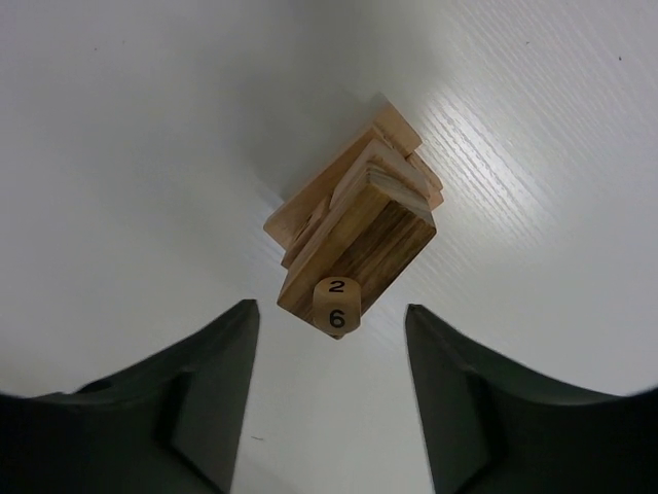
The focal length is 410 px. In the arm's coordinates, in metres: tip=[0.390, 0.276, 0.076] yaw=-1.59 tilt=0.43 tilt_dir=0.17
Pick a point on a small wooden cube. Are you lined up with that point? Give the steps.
Small wooden cube: pixel (336, 295)
Going straight down, the gripper lands at: (328, 310)
Gap right in the image ~ 0.003 m
Gap up in the image ~ 0.009 m
Image right, in the arm's axes = (cos(yaw), sin(yaw)) = (cos(-1.59), sin(-1.59)) = (-0.019, -1.000)
Image up, in the arm's axes = (-sin(yaw), cos(yaw)) = (1.000, -0.019)
Move = gap right * image right + gap up * image up = 0.003 * (-0.019, -1.000) + 0.009 * (1.000, -0.019) = (0.009, -0.003) m
Target = tip + move = (0.390, 0.276) + (0.009, -0.003) = (0.399, 0.273) m
Distance to move = sqrt(0.009**2 + (-0.003)**2) = 0.009 m
Lined up (within 0.02 m)? 0.009 < 0.02, so yes
